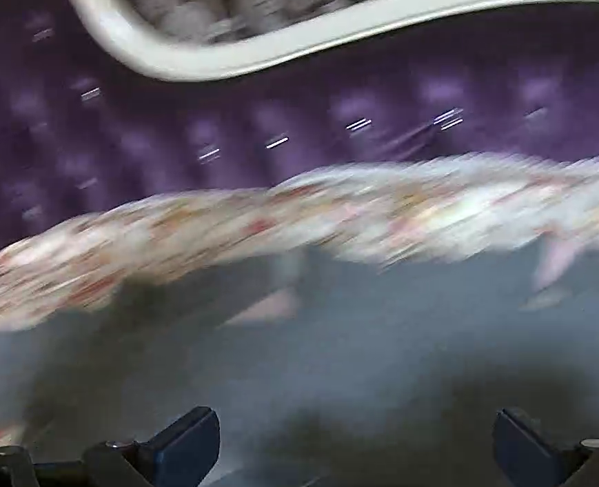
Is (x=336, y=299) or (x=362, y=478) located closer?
(x=362, y=478)

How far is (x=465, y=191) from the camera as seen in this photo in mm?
397

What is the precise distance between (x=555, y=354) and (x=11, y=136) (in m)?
0.70

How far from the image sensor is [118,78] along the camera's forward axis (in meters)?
0.61

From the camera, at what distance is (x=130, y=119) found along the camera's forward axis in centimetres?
61.1

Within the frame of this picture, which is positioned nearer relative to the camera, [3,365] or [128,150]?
[3,365]

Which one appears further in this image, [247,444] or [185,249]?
[185,249]

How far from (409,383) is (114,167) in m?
0.52

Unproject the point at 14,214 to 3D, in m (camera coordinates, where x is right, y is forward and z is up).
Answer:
(-0.411, 0.658, 0.051)

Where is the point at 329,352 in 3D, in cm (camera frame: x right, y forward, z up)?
(1.6, 26.6, -5.7)

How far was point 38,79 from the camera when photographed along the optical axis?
0.60 m

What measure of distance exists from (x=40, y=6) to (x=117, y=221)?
0.35 m

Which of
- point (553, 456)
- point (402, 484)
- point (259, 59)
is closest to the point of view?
point (553, 456)

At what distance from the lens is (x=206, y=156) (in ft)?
1.96

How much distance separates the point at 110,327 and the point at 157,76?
0.37 metres

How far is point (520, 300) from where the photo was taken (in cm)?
25.9

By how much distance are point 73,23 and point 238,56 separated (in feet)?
0.82

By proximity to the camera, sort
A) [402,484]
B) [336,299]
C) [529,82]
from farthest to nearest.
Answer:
[529,82] → [336,299] → [402,484]

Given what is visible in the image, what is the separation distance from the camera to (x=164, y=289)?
0.38 meters

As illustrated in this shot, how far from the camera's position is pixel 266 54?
0.55m

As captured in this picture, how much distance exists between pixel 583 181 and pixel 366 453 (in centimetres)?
29.6

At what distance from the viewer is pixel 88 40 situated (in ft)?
1.98

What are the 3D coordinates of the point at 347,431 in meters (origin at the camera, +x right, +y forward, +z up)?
(0.020, 0.213, -0.082)
